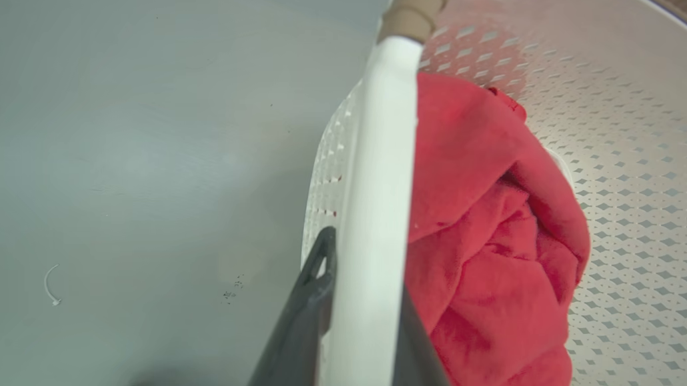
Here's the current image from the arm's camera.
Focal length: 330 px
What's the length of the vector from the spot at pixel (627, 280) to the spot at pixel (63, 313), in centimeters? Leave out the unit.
51.7
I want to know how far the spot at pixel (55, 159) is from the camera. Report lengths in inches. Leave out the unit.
12.5
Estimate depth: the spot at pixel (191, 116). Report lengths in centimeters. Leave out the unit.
36.4
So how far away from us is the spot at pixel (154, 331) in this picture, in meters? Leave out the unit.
0.341
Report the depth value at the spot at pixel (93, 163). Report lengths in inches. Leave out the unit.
13.0
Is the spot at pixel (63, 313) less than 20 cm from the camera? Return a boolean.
false
